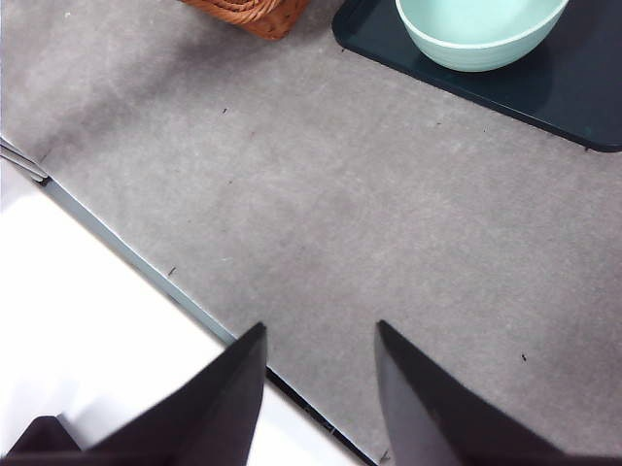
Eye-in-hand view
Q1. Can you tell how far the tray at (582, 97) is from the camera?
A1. Approximately 31.4cm.

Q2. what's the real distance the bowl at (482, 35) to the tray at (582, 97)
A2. Approximately 9.3cm.

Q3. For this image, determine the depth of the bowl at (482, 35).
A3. Approximately 35.3cm.

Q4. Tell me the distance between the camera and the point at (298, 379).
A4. Approximately 31.0cm.

